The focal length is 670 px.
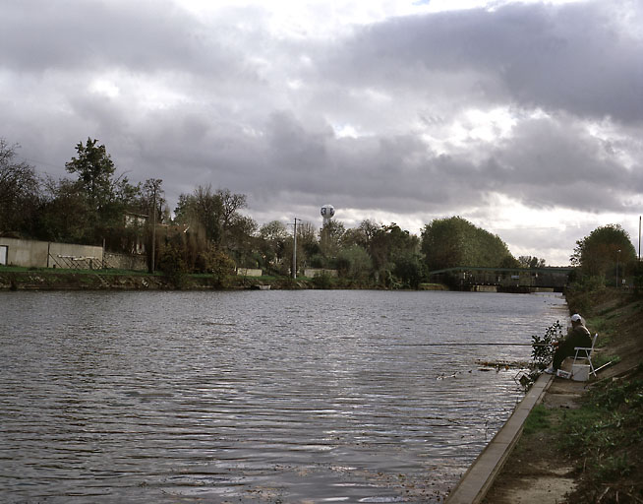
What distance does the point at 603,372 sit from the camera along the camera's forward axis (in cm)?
1491

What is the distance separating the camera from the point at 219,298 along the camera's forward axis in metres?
60.5

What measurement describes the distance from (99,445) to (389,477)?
157 inches

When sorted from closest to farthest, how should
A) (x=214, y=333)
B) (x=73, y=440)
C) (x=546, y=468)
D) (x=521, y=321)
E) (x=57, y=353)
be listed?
(x=546, y=468) < (x=73, y=440) < (x=57, y=353) < (x=214, y=333) < (x=521, y=321)

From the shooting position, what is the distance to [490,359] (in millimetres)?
20703

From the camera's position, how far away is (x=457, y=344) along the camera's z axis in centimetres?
2556

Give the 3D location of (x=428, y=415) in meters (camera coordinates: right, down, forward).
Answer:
(1.85, 2.84, 11.65)

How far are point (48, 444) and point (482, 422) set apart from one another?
673 cm

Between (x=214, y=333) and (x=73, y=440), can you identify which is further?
(x=214, y=333)

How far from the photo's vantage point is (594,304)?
2026 inches

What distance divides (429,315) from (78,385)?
35556 mm

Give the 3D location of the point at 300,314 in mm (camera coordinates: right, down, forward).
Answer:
(-1322, 3906, 41938)

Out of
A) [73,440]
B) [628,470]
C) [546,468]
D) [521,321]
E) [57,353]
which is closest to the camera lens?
[628,470]

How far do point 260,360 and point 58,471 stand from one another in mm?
10726

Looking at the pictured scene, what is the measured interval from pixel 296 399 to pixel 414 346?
11571mm

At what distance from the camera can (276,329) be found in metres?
29.7

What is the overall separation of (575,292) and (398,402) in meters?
56.9

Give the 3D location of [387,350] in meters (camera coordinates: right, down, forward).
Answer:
(2.20, 3.28, 22.22)

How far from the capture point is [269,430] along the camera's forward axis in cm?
1019

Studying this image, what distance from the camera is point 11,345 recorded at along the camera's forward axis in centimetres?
1967

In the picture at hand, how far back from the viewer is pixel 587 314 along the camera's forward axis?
4228cm

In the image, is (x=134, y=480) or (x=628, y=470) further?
(x=134, y=480)

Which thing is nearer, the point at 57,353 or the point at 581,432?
the point at 581,432
